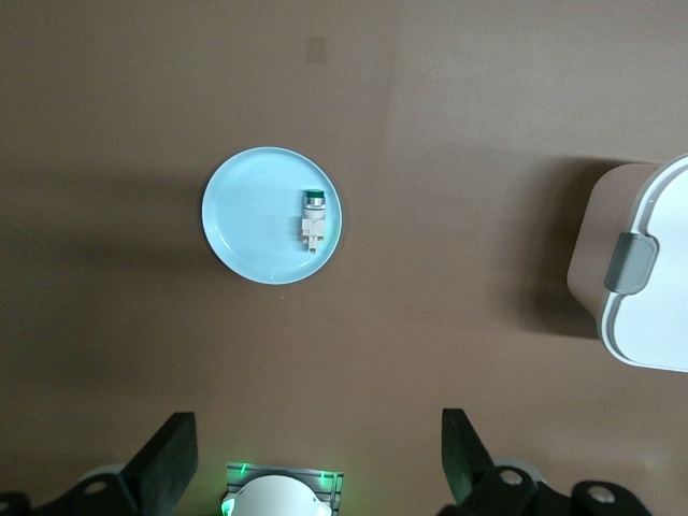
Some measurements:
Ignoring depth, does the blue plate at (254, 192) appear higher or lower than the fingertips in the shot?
higher

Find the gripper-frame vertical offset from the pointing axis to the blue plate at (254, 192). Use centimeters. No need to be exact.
12 centimetres up

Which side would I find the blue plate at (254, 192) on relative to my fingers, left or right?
left

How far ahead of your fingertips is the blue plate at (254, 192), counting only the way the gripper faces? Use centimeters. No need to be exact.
about 40 centimetres

